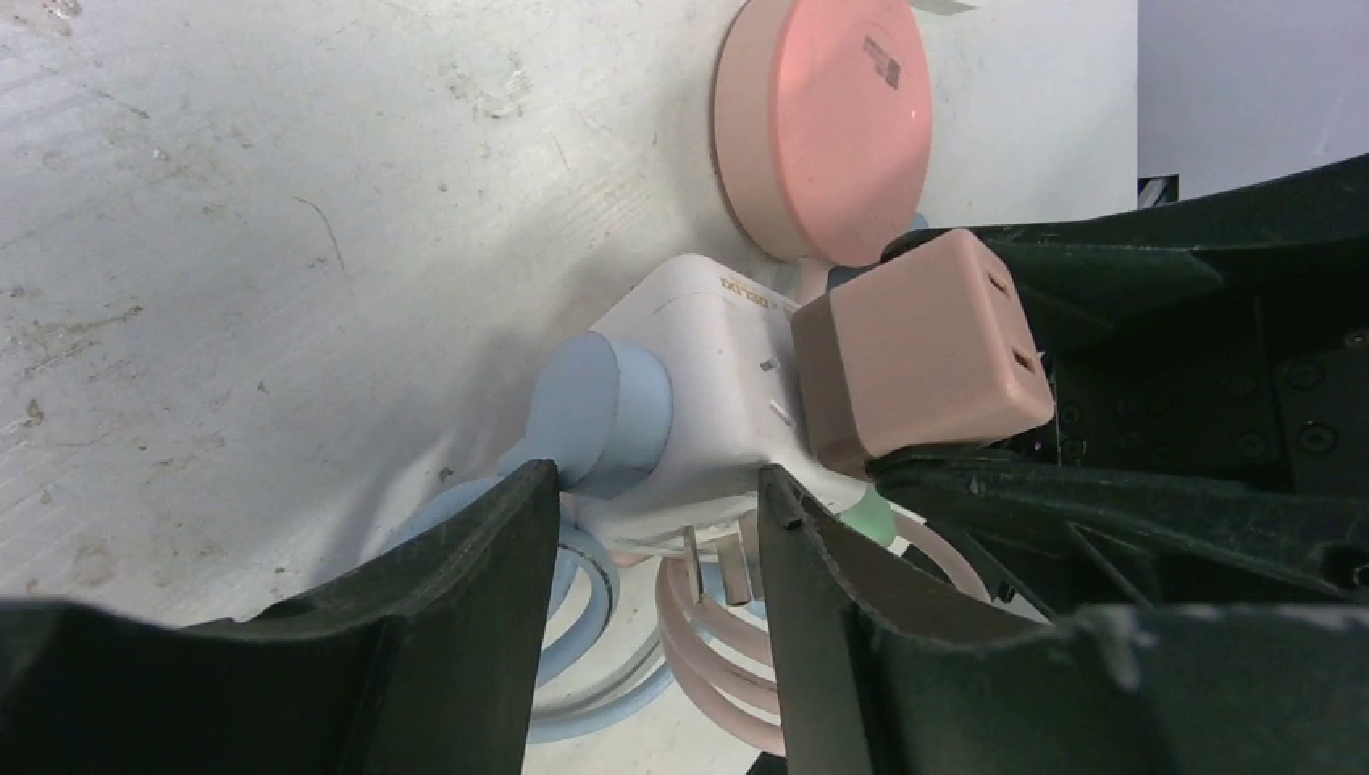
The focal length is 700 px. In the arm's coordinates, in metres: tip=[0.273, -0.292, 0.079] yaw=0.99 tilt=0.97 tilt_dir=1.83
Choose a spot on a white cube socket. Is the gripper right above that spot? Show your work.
White cube socket: at (711, 404)
Where the gripper would land: (656, 475)
Error right in the picture ≈ 0.007 m
Error up in the picture ≈ 0.015 m
Picture right, in the arm's axes = (cos(yaw), sin(yaw)) = (cos(0.99), sin(0.99)) = (0.549, 0.836)
Picture up, in the arm's axes = (-sin(yaw), cos(yaw)) = (-0.836, 0.549)
Move = error right × picture right + error up × picture up = 0.007 × (0.549, 0.836) + 0.015 × (-0.836, 0.549) = (-0.009, 0.014) m
New position = tip + move = (0.273, -0.292) + (-0.009, 0.014) = (0.264, -0.278) m
Distance to move = √((-0.009)² + 0.014²) = 0.017 m
Lined up (within 0.02 m)? 0.017 < 0.02, so yes
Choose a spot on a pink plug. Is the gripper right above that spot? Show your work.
Pink plug: at (922, 347)
Where the gripper would land: (656, 475)
Error right in the picture ≈ 0.034 m
Error up in the picture ≈ 0.028 m
Picture right, in the arm's axes = (cos(yaw), sin(yaw)) = (cos(0.99), sin(0.99)) = (0.549, 0.836)
Picture up, in the arm's axes = (-sin(yaw), cos(yaw)) = (-0.836, 0.549)
Move = error right × picture right + error up × picture up = 0.034 × (0.549, 0.836) + 0.028 × (-0.836, 0.549) = (-0.005, 0.044) m
New position = tip + move = (0.273, -0.292) + (-0.005, 0.044) = (0.268, -0.248) m
Distance to move = √((-0.005)² + 0.044²) = 0.044 m
Lined up (within 0.02 m)? 0.044 ≥ 0.02, so no
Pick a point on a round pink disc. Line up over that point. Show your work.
Round pink disc: at (824, 121)
Where the gripper would land: (656, 475)
Error right in the picture ≈ 0.108 m
Error up in the picture ≈ 0.087 m
Picture right, in the arm's axes = (cos(yaw), sin(yaw)) = (cos(0.99), sin(0.99)) = (0.549, 0.836)
Picture up, in the arm's axes = (-sin(yaw), cos(yaw)) = (-0.836, 0.549)
Move = error right × picture right + error up × picture up = 0.108 × (0.549, 0.836) + 0.087 × (-0.836, 0.549) = (-0.013, 0.138) m
New position = tip + move = (0.273, -0.292) + (-0.013, 0.138) = (0.260, -0.154) m
Distance to move = √((-0.013)² + 0.138²) = 0.139 m
Lined up before the move (within 0.02 m)? 0.139 ≥ 0.02, so no
